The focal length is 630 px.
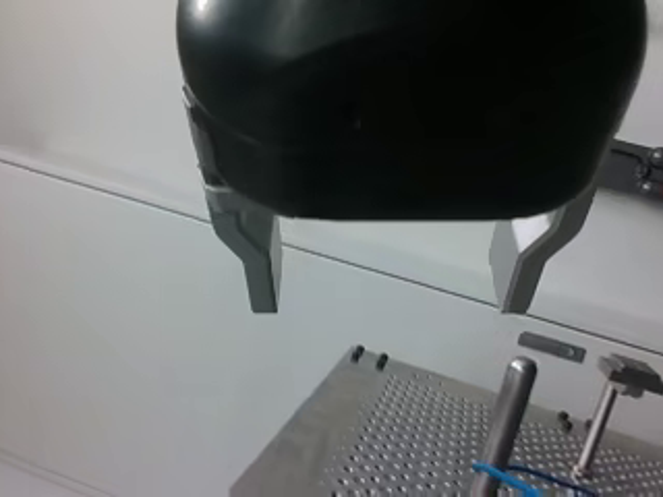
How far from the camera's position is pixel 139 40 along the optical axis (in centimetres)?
157.0

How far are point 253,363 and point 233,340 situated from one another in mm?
64

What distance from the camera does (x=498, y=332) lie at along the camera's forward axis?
1.169 metres

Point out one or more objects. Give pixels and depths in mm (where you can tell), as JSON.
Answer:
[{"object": "upright post", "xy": [506, 415], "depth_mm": 249}, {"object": "blue cable", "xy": [516, 479]}]

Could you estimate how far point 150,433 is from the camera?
1.370 metres

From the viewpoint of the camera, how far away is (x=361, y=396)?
60.6 cm

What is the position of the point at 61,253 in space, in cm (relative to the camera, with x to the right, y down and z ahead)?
(-58.1, 1.2, 136.9)

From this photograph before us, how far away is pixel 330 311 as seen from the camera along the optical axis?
1.243 meters

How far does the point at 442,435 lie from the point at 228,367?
815 millimetres

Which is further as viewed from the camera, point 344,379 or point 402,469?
point 344,379

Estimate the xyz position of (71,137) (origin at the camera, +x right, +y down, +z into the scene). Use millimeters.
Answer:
(-663, -282, 1635)

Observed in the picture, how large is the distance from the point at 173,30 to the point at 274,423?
96.3cm

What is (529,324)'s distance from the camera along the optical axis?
1.150 m

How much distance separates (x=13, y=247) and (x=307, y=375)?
70.9 centimetres

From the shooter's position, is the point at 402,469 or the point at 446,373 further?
the point at 446,373

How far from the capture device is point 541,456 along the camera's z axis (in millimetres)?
572

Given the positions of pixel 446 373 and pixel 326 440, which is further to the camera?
pixel 446 373

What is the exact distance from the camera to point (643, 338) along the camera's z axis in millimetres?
1109
